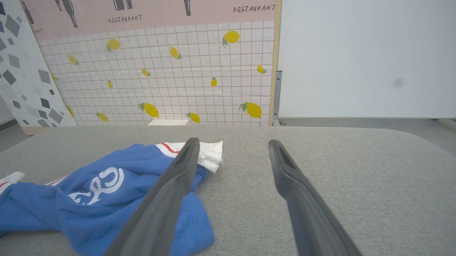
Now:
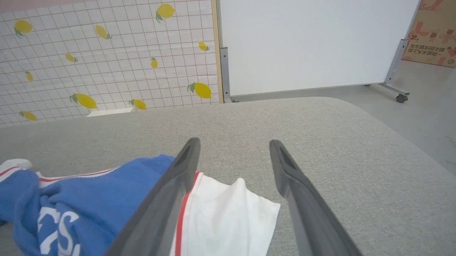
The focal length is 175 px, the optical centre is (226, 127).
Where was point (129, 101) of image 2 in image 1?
[186, 114]
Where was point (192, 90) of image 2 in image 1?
[244, 109]
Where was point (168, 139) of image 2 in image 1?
[239, 156]
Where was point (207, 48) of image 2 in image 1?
[264, 71]
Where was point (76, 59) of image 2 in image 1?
[149, 74]
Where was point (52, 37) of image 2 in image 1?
[134, 55]
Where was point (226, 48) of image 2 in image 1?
[280, 71]
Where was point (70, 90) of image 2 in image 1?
[139, 99]
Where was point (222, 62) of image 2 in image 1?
[275, 84]
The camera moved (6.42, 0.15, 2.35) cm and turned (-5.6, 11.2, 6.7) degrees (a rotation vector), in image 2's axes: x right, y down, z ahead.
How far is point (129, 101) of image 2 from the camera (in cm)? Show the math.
Match in image 1: (186, 114)
Lens distortion: small
Without the rotation = (186, 114) rotated by (5.6, -11.2, -6.7) degrees = (145, 102)
Shift in x = 145 - 129 = 16 px
Pixels from centre = 145 - 226 = -81 px
Depth = (focal length * move right - pixels from centre * move ahead) / shift = (175 * 6.42 - (-81) * 2.35) / 16 = (1123.5 - (-190.35)) / 16 = 1313.85 / 16 = 82.1 cm
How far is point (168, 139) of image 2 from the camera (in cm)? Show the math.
Match in image 1: (239, 156)
Lens distortion: small
Without the rotation = (239, 156) rotated by (5.6, -11.2, -6.7) degrees = (207, 139)
Shift in x = 207 - 168 = 39 px
Pixels from centre = 207 - 226 = -19 px
Depth = (focal length * move right - pixels from centre * move ahead) / shift = (175 * 6.42 - (-19) * 2.35) / 39 = (1123.5 - (-44.65)) / 39 = 1168.15 / 39 = 30.0 cm
